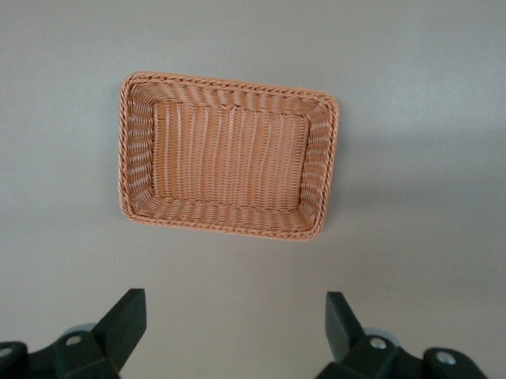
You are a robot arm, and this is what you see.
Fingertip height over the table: 41 cm.
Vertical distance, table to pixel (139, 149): 3 cm.
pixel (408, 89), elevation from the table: 0 cm.
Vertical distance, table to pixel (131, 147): 5 cm.
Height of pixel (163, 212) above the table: 4 cm.
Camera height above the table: 56 cm.
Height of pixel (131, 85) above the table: 6 cm.
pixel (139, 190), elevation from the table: 3 cm.
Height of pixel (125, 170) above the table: 6 cm.
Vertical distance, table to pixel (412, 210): 0 cm.
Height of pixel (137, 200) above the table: 4 cm.
